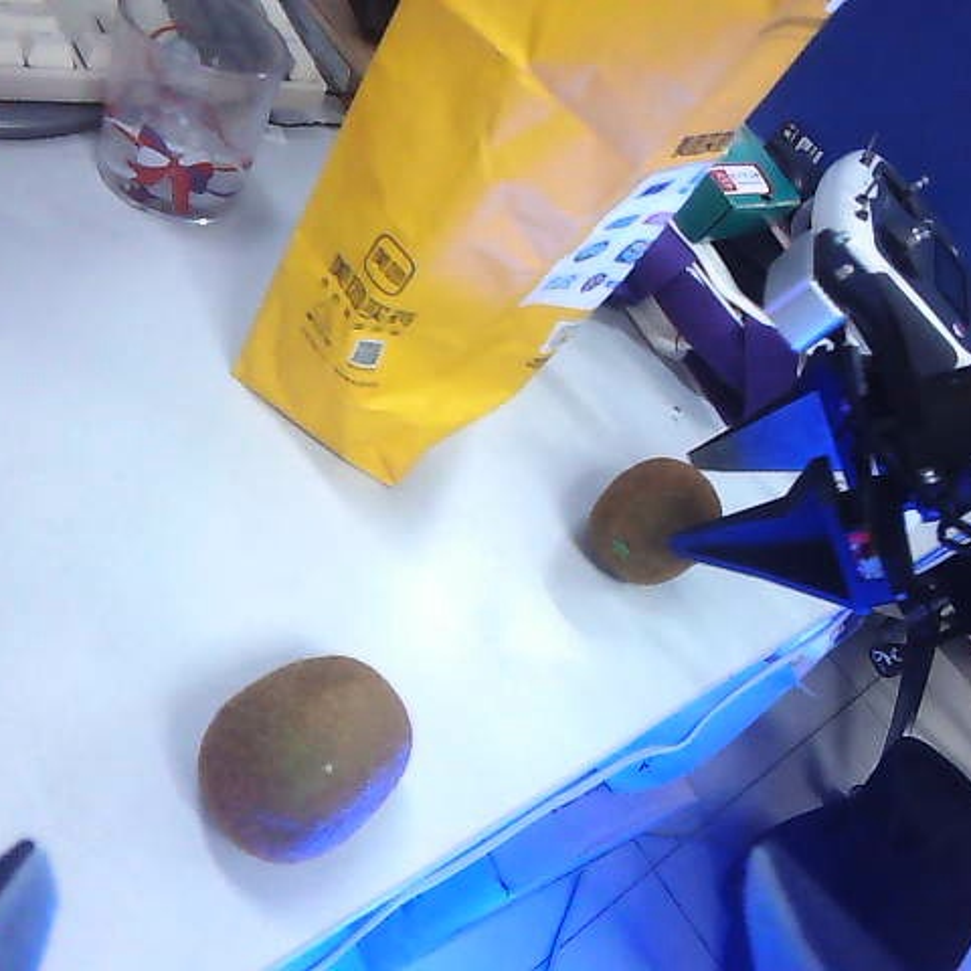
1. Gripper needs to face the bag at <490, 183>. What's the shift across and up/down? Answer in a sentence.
Move 0.009 m right and 0.019 m up to align with the bag at <490, 183>.
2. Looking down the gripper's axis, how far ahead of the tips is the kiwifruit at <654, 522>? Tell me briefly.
Still 0.309 m.
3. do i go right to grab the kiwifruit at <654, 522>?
Yes.
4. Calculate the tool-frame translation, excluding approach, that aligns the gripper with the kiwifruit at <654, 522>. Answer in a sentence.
The alignment correction needed for the kiwifruit at <654, 522> in the gripper's own frame is 0.087 m right and 0.146 m down.
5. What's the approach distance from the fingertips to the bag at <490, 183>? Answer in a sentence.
It's 0.258 m.
